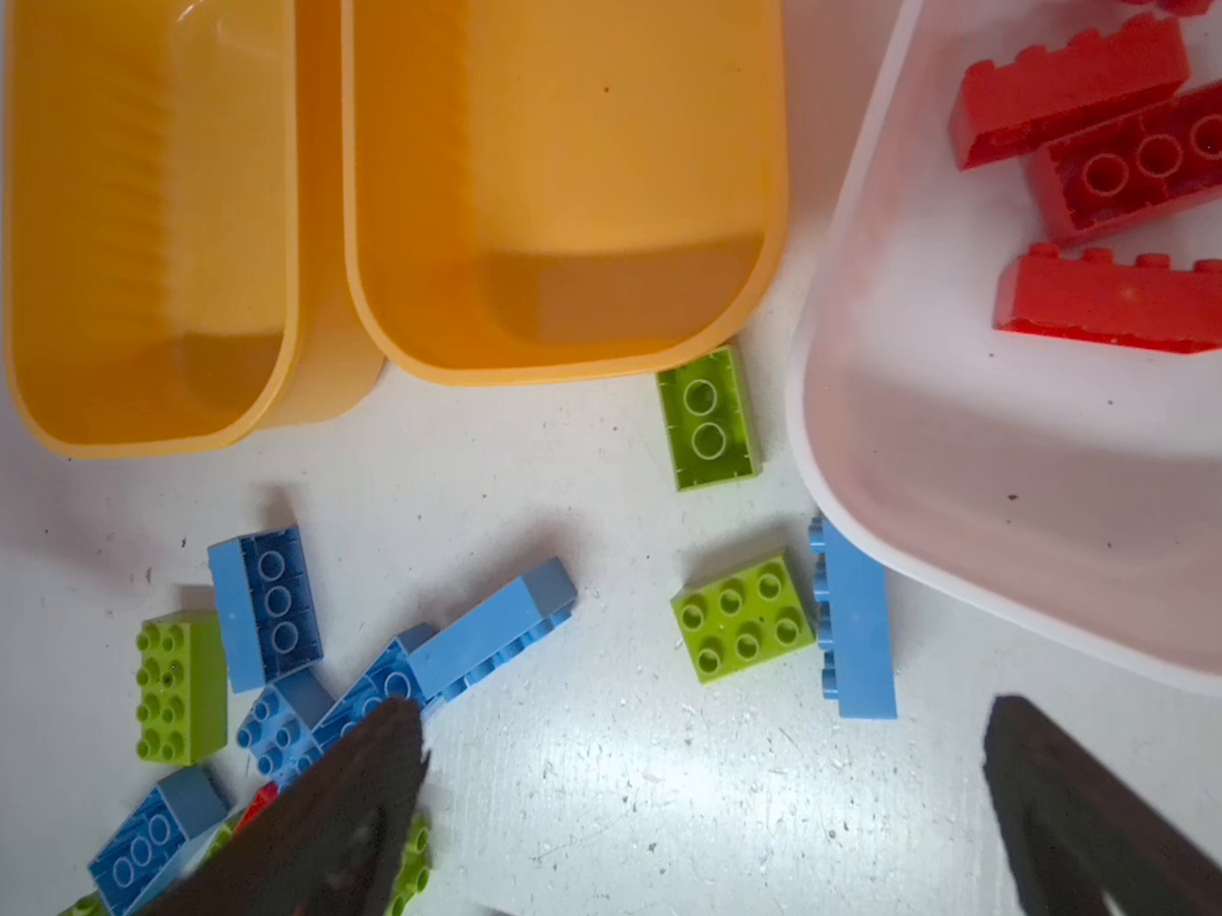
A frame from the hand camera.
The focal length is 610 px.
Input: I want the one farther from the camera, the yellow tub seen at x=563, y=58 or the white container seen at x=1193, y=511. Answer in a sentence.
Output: Comparing the yellow tub seen at x=563, y=58 with the white container seen at x=1193, y=511, the object at greater depth is the yellow tub.
